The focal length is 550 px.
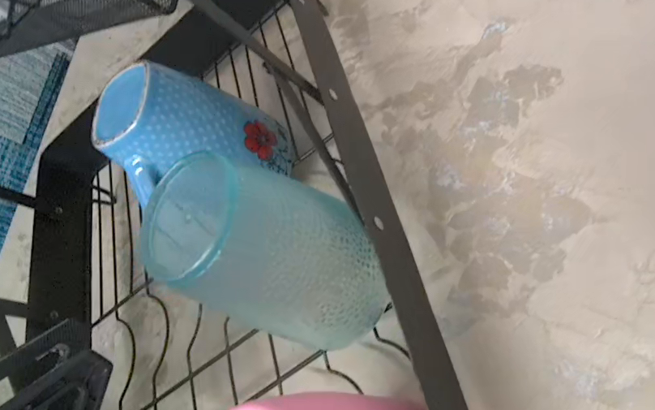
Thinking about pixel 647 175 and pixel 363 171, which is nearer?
pixel 647 175

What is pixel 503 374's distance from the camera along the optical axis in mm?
278

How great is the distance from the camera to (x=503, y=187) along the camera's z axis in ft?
1.03

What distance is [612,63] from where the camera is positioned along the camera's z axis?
295 millimetres

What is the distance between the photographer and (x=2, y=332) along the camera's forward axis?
1.369 ft

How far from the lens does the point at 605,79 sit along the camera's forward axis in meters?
0.29

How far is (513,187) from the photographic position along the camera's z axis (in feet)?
1.01

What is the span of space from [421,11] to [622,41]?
15.3cm

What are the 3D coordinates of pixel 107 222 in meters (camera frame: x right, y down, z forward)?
(-0.197, 0.014, 0.541)

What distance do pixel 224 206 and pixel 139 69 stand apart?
139mm

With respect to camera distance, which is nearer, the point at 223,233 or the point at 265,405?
the point at 265,405

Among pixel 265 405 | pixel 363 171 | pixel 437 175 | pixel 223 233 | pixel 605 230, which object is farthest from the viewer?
pixel 437 175

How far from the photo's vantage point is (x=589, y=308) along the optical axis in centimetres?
26.1

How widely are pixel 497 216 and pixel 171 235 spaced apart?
0.578ft

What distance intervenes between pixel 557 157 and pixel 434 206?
0.08 metres

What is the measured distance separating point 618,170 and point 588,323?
7.8 cm

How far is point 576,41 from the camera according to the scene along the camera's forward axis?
1.030 feet

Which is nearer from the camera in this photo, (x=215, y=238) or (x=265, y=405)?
(x=265, y=405)

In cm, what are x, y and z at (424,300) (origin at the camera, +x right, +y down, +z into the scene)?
(5.4, 4.8, 28.9)

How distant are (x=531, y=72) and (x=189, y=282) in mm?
228

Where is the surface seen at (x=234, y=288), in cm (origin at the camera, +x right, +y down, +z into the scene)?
(-4.0, 3.5, 26.1)

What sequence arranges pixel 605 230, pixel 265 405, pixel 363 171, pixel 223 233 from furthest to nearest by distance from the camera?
pixel 363 171
pixel 605 230
pixel 223 233
pixel 265 405

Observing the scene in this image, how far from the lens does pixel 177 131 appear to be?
340mm
